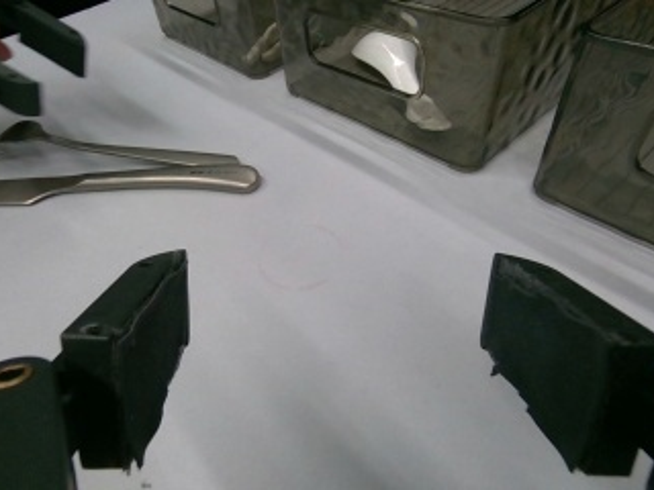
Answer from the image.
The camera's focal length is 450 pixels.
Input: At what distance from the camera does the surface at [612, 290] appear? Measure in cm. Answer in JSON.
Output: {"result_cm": 18}
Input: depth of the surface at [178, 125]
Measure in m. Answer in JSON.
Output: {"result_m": 0.29}
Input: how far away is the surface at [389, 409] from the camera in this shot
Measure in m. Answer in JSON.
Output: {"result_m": 0.15}
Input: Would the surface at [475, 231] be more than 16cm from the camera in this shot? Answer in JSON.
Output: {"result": true}
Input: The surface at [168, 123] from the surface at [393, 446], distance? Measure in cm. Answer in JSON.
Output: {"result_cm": 25}
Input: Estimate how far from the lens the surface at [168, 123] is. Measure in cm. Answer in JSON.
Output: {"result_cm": 30}
